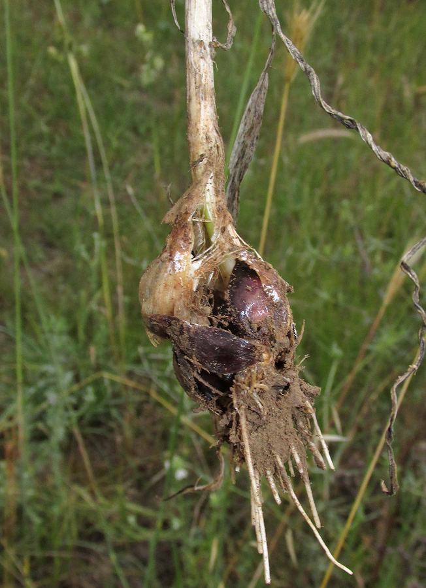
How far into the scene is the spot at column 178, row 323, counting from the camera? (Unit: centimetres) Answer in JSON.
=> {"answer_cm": 16.5}
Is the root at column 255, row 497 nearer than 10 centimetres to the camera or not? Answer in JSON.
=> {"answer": false}
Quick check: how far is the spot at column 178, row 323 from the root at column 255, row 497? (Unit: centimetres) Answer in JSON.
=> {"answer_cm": 4.3}
